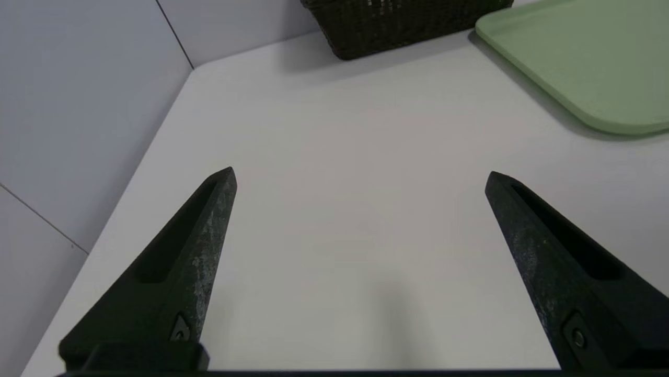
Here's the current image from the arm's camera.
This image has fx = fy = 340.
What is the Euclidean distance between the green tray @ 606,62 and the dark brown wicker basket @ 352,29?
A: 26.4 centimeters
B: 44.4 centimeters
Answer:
A
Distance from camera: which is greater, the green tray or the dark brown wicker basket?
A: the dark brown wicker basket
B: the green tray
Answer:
A
